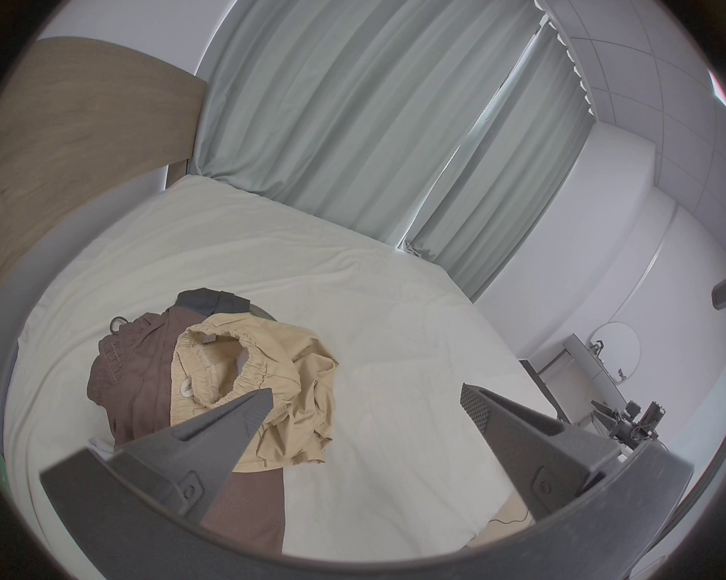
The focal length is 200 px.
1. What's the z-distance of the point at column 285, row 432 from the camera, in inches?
8.7 in from the camera.
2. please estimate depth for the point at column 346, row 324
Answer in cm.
Around 56.5 cm.
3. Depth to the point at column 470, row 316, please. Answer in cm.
Somewhere near 117.0 cm.
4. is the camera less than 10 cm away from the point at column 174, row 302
No
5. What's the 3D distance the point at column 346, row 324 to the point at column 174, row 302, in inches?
I'd say 16.5 in.
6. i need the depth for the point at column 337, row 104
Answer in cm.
It's about 81.2 cm away.
